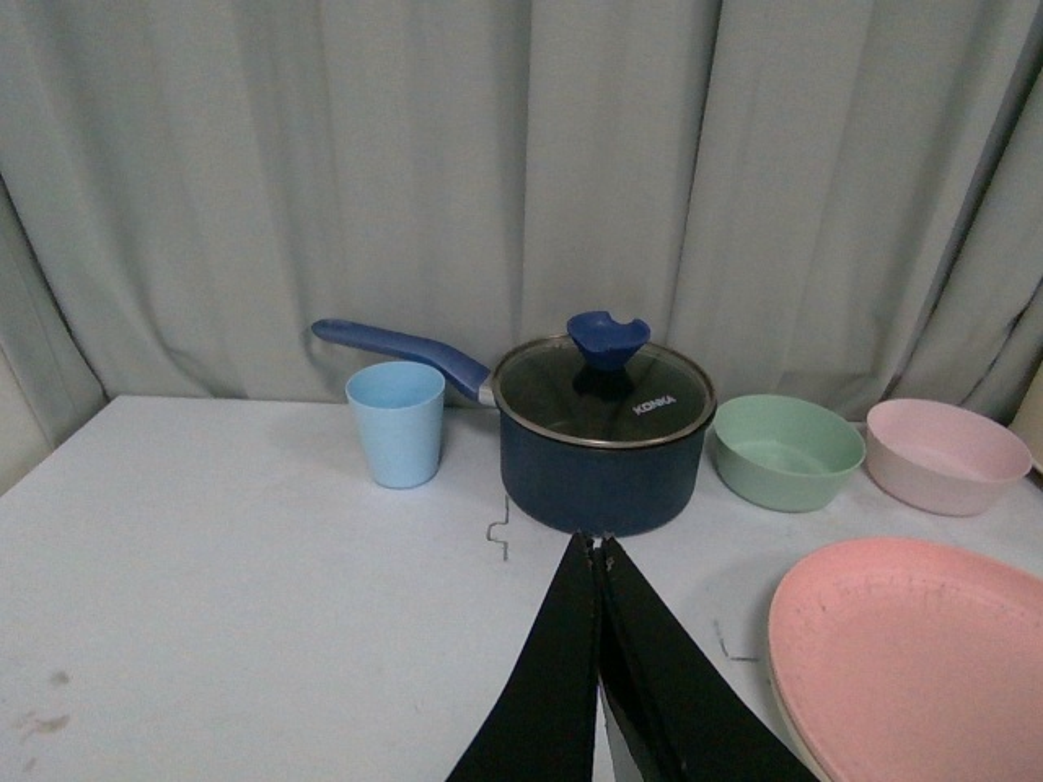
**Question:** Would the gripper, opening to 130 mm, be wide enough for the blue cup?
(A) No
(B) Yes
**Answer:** B

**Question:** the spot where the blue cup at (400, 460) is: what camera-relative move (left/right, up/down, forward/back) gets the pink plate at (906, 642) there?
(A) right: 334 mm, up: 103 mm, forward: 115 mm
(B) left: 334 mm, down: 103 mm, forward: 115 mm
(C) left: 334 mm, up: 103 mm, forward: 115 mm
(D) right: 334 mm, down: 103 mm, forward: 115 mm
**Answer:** C

